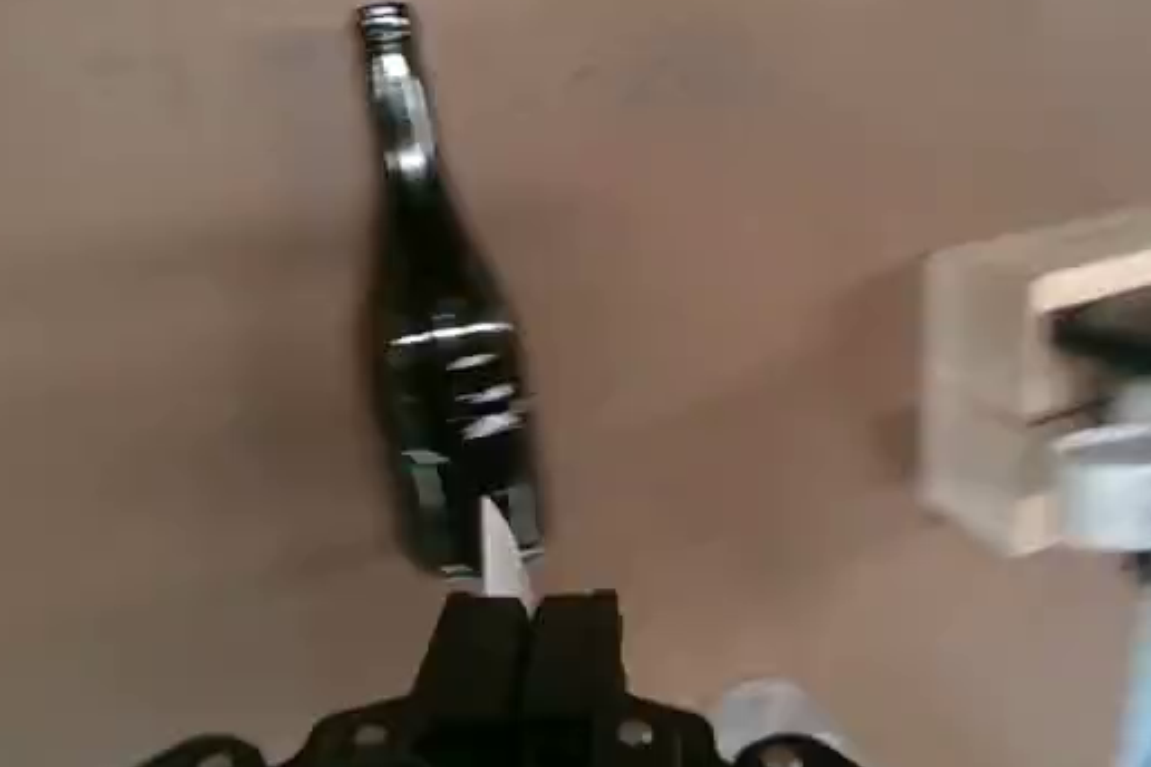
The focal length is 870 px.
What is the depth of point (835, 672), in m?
0.697
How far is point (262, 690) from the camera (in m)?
0.529
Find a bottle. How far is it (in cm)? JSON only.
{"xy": [449, 369], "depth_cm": 43.1}
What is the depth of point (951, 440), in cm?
63.2
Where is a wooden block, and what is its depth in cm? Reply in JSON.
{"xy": [1004, 395], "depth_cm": 57.0}
